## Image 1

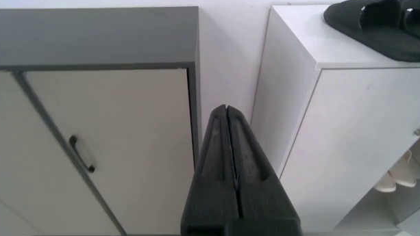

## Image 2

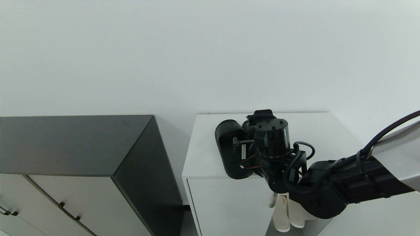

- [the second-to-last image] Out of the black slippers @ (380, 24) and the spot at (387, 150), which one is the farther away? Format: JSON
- {"answer": "spot at (387, 150)"}
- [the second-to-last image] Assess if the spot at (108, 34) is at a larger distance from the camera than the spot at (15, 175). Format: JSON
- {"answer": false}
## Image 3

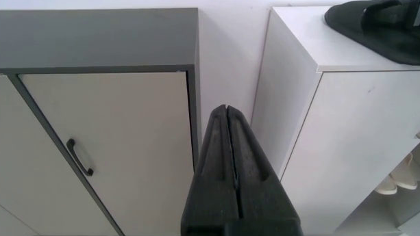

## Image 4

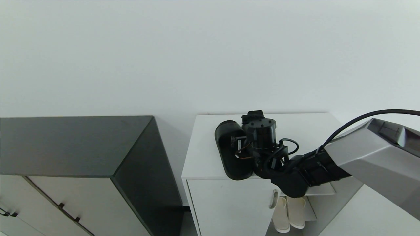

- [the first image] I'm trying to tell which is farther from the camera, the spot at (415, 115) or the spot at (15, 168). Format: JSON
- {"answer": "spot at (15, 168)"}
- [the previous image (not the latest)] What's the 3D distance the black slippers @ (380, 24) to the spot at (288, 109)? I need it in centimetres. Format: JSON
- {"answer_cm": 22.4}
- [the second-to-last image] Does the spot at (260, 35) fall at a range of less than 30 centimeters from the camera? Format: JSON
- {"answer": false}
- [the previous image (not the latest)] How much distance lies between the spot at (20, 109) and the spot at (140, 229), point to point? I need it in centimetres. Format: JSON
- {"answer_cm": 53.8}
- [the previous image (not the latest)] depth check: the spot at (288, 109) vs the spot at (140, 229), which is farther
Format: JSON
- {"answer": "spot at (140, 229)"}
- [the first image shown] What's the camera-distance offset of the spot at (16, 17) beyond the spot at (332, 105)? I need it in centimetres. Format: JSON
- {"answer_cm": 9.3}
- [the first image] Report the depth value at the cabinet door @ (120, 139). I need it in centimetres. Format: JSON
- {"answer_cm": 45.7}
